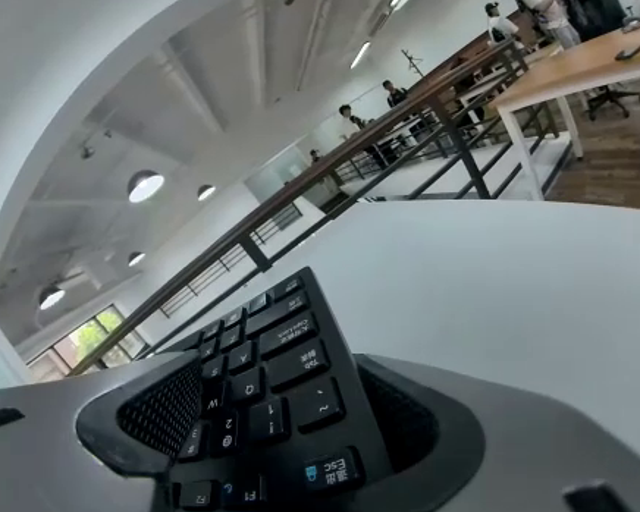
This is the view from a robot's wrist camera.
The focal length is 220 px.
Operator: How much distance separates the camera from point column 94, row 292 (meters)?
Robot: 3.171 meters
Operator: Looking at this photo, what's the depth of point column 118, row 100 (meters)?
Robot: 1.951 meters
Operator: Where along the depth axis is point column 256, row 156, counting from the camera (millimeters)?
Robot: 5951 millimeters
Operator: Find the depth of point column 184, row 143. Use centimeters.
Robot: 437.9 centimeters
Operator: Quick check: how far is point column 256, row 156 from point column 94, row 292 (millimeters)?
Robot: 5534 millimeters
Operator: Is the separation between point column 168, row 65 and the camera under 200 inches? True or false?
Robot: true
